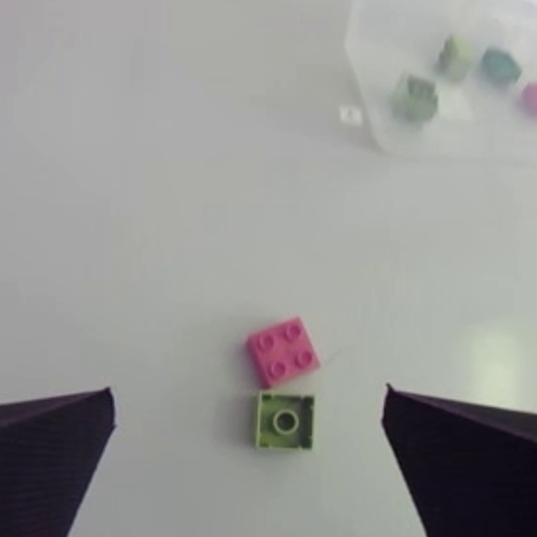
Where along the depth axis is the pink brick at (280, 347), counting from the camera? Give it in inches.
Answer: 9.5
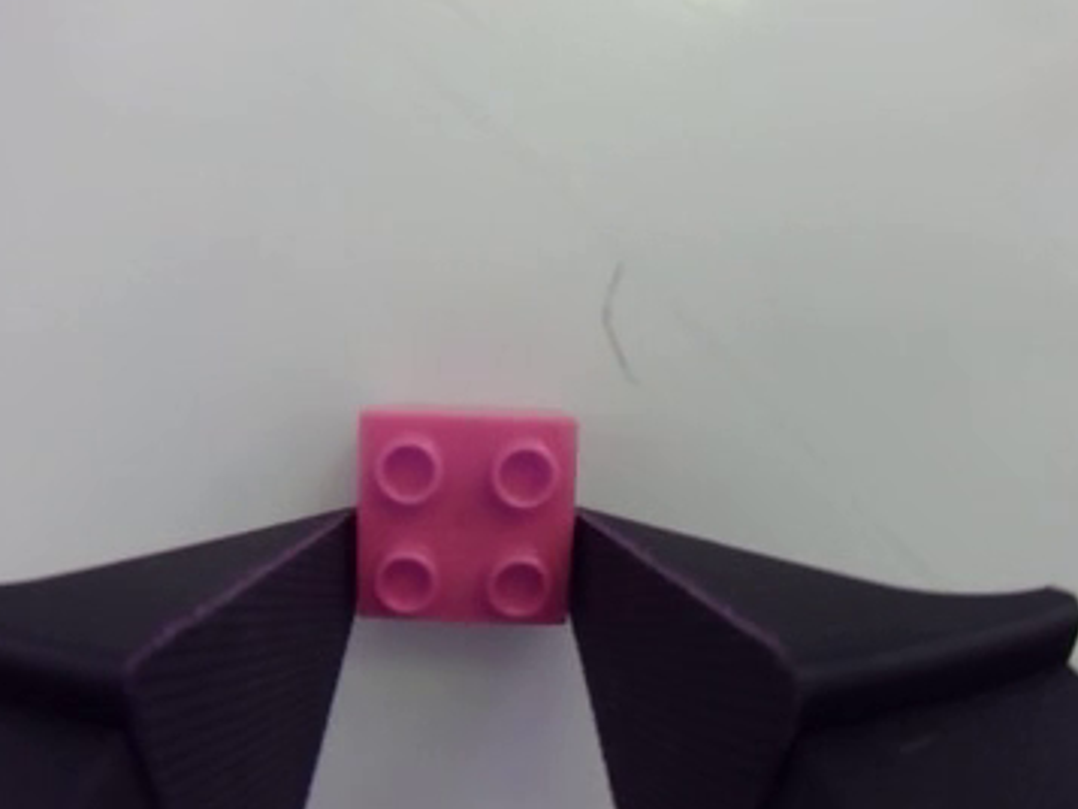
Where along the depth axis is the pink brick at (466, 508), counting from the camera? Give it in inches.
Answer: 3.8
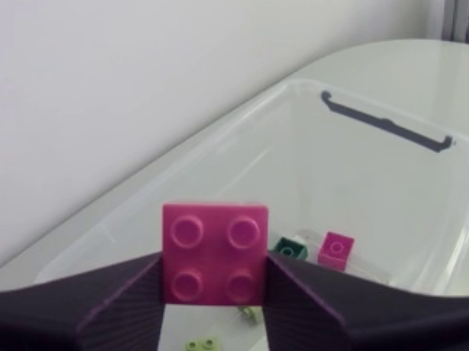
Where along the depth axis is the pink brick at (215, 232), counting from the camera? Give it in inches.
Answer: 3.8
